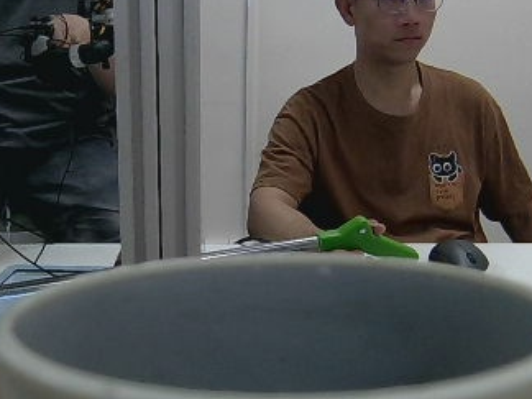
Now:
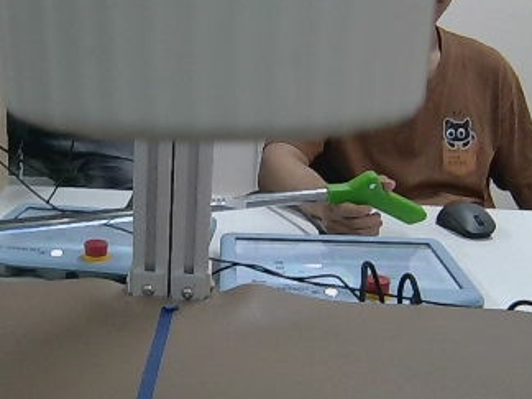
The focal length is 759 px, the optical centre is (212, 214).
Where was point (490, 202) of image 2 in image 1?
[480, 235]
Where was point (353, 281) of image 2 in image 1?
hidden
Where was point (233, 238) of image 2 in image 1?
hidden
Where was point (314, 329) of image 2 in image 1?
hidden
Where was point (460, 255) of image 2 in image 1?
hidden
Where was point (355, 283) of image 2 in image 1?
hidden
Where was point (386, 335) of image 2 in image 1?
out of view
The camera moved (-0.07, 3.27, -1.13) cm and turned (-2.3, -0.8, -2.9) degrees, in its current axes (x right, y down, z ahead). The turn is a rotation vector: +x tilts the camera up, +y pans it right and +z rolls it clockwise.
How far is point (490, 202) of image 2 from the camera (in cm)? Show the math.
In image 1: (480, 235)
Lens distortion: small
Without the rotation = (480, 235) rotated by (2.3, 0.8, 2.9) degrees = (491, 218)
Disparity in y = 218 - 202 = 16 px
Pixels from centre = 218 - 214 = 4 px
Depth = (focal length * move down - pixels from centre * move ahead) / disparity = (759 * 3.27 - 4 * (-1.13)) / 16 = (2481.93 - (-4.52)) / 16 = 2486.45 / 16 = 155.4 cm
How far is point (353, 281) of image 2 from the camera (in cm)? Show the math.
In image 1: hidden, so can't triangulate
Depth ≈ 89.9 cm
